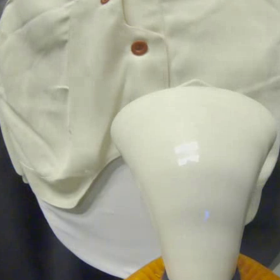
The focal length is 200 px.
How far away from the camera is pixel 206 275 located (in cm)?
7.6

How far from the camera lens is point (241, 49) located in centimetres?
13.1

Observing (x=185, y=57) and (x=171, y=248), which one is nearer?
(x=171, y=248)

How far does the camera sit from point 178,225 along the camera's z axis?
90 millimetres

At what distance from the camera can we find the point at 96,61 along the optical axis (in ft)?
0.56

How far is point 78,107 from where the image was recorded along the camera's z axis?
7.64 inches

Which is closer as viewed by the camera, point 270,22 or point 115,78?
point 270,22

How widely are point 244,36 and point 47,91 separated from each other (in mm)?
198

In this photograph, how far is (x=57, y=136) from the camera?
0.22m

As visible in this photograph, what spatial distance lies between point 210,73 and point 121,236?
0.26 m

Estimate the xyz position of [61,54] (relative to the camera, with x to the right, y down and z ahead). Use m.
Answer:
(-0.089, -0.100, 0.180)

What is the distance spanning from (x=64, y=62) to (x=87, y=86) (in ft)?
0.14

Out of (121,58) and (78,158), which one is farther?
(78,158)

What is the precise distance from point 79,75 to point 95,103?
3.6 cm

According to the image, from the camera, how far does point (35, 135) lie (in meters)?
0.23

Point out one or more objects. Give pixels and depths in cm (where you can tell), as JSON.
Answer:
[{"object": "cream shirt", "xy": [99, 61], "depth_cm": 16.8}, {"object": "steamer", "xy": [194, 188]}, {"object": "white garment", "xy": [106, 232], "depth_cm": 26.9}]

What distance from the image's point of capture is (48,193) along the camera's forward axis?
26.3 centimetres

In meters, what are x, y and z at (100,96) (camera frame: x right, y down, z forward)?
(-0.039, -0.046, 0.183)
